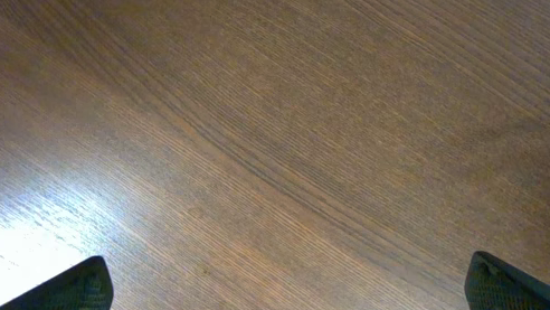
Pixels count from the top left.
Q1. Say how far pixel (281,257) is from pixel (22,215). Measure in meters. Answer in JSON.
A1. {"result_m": 0.250}

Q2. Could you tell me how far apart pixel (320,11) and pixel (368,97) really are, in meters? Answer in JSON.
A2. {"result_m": 0.085}

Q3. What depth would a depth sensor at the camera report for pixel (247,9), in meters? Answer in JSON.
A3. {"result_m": 0.317}

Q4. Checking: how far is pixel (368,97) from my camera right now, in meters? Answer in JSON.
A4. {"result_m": 0.301}

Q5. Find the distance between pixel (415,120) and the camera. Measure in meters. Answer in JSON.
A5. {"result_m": 0.296}

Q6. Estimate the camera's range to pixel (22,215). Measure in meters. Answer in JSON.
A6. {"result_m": 0.355}

